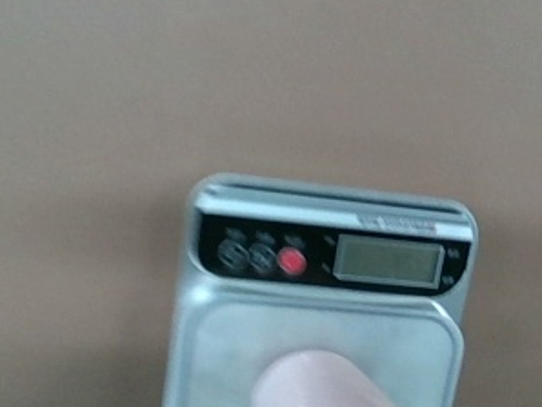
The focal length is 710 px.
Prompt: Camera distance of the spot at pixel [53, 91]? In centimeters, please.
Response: Around 33.3 cm.

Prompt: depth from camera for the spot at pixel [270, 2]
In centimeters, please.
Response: Looks like 33.8 cm.

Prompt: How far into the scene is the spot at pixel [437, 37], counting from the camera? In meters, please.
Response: Looks like 0.353 m.

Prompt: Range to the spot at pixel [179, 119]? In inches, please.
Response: About 13.5 in from the camera.

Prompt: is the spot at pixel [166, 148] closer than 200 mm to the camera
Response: No

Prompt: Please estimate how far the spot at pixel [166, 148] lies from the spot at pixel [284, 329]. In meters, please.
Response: 0.106 m

